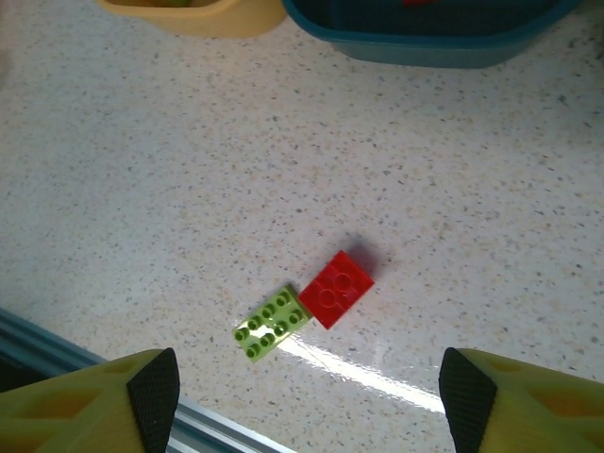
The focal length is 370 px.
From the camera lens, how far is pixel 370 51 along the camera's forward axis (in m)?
0.214

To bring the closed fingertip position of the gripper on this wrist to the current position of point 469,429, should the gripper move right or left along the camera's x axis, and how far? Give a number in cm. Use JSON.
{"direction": "right", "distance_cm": 3.4}

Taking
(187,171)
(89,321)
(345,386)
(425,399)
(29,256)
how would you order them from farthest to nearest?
1. (29,256)
2. (89,321)
3. (187,171)
4. (345,386)
5. (425,399)

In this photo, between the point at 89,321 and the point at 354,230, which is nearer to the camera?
the point at 354,230

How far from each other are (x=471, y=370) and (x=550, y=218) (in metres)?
0.188

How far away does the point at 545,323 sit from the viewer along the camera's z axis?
0.225m

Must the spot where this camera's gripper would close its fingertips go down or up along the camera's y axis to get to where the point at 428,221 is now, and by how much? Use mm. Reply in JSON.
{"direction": "up", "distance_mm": 41}

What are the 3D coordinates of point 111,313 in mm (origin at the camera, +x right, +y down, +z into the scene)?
(-189, 82, 362)

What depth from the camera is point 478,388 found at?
0.244 feet

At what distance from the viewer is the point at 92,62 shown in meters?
0.358

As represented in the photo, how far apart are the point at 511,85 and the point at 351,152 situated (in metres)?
0.107

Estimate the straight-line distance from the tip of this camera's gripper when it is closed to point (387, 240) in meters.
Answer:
0.178

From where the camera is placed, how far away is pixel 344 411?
10.86 inches

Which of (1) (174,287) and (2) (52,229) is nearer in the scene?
(1) (174,287)

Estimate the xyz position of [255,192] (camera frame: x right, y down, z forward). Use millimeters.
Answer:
(-39, -31, 296)

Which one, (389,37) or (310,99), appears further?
(310,99)

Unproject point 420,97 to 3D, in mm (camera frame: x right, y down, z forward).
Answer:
(79, -89, 247)

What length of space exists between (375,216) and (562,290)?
12.3 centimetres

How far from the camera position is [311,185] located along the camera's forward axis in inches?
10.97

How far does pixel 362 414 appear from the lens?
0.889 feet

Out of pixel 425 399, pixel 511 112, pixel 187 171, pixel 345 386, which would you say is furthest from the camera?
pixel 187 171

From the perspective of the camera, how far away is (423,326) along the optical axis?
0.828ft

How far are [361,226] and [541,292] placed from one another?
0.119 m

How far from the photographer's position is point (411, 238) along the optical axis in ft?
0.829

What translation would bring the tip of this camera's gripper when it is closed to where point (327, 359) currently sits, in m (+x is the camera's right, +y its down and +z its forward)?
(0.017, 0.063, 0.187)

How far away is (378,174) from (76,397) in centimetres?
22.5

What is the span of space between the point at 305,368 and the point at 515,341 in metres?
0.149
